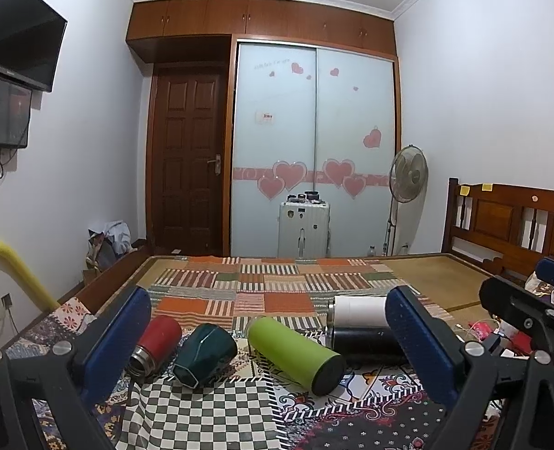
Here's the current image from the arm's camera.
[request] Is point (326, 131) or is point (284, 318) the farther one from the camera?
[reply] Farther: point (326, 131)
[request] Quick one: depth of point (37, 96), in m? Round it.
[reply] Its depth is about 0.9 m.
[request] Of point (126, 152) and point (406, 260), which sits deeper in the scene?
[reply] Point (126, 152), I'd say.
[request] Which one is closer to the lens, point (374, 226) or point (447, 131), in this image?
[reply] Should be point (447, 131).
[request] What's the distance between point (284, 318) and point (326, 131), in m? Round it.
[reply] They're about 1.8 m apart.
